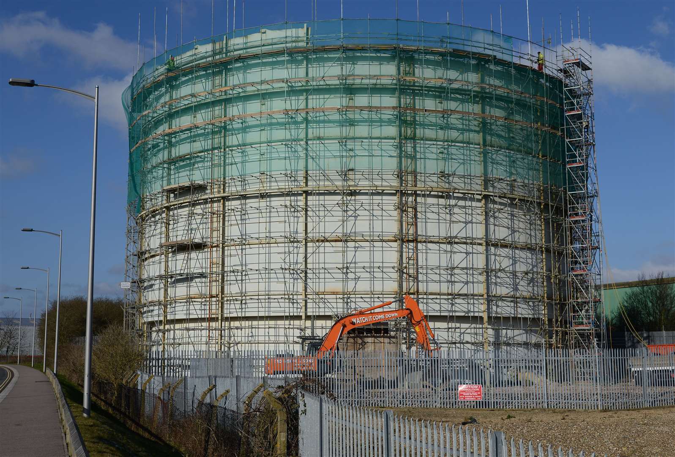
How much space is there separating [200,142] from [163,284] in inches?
295

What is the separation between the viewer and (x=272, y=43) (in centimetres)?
3588

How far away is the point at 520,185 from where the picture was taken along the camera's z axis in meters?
35.8

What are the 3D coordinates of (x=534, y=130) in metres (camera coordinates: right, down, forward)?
(10.09, -5.04, 37.09)

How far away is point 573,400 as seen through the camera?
2283 centimetres

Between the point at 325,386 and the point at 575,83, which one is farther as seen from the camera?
the point at 575,83

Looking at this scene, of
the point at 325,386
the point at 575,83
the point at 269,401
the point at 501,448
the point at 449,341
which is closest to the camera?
the point at 501,448

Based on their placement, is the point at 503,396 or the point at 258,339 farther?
the point at 258,339

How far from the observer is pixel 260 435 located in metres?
14.4

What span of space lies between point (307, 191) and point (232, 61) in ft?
26.3

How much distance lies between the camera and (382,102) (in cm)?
3444

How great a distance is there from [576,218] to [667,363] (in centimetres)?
1349

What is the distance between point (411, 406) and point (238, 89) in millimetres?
19455

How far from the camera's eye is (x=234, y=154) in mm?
35469

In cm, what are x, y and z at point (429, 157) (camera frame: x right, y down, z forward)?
(436, -337, 3419)

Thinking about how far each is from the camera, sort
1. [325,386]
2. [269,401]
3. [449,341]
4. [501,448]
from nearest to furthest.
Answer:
[501,448]
[269,401]
[325,386]
[449,341]

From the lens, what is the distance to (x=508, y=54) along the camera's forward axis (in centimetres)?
3675

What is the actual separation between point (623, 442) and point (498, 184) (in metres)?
20.6

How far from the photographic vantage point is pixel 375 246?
32875mm

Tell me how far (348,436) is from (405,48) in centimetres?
2696

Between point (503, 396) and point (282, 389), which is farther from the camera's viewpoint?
point (503, 396)

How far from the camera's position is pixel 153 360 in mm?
31109

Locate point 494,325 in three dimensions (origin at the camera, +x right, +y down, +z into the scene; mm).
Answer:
(7315, 4505, 33719)
